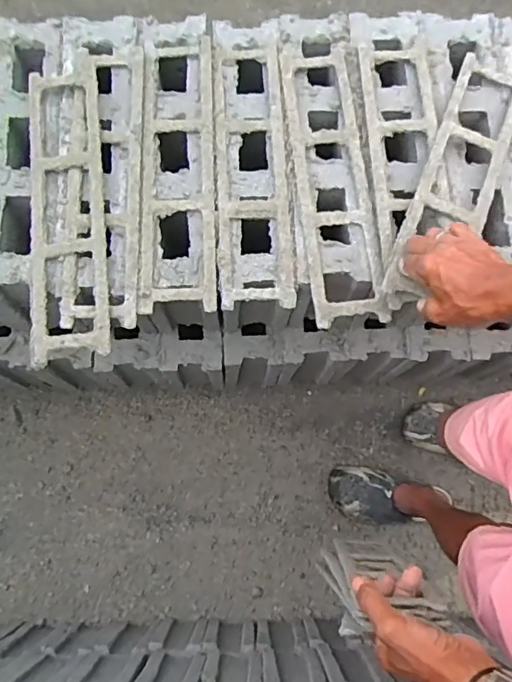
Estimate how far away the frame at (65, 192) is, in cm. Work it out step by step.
Edge pixels: (85, 56), (85, 348)
True size ≈ 35.4 cm
Size in pixels = 348 - 56 = 292 px
Focal length ≈ 530 px
Depth = focal length × true size / size in pixels = 530 × 35.4 / 292 = 64.3 cm
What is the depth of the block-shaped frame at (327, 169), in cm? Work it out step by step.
Edge pixels: (300, 47), (343, 316)
True size ≈ 34.3 cm
Size in pixels = √((343 - 300)² + (316 - 47)²) = 272 px
Depth = focal length × true size / size in pixels = 530 × 34.3 / 272 = 66.8 cm
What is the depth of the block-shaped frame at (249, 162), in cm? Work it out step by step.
Edge pixels: (247, 50), (257, 301)
True size ≈ 32.1 cm
Size in pixels = √((257 - 247)² + (301 - 50)²) = 251 px
Depth = focal length × true size / size in pixels = 530 × 32.1 / 251 = 67.8 cm
